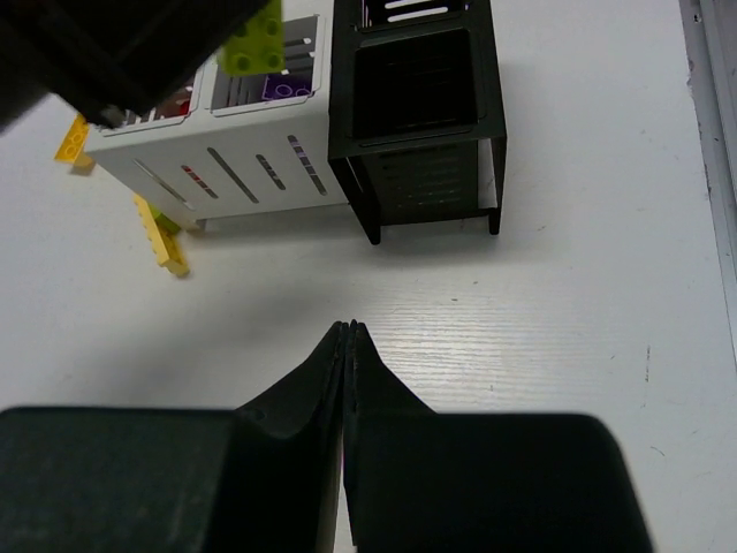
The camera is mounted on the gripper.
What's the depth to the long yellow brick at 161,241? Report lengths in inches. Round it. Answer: Roughly 16 inches from the viewpoint.
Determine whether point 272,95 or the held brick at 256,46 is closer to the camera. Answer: Pretty sure it's the held brick at 256,46.
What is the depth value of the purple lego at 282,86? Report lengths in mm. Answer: It's roughly 369 millimetres from the lens.
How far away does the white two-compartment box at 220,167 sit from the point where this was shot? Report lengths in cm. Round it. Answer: Its depth is about 34 centimetres.
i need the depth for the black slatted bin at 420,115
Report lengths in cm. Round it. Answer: The camera is 36 centimetres from the black slatted bin at 420,115.
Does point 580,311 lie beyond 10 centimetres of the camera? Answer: yes
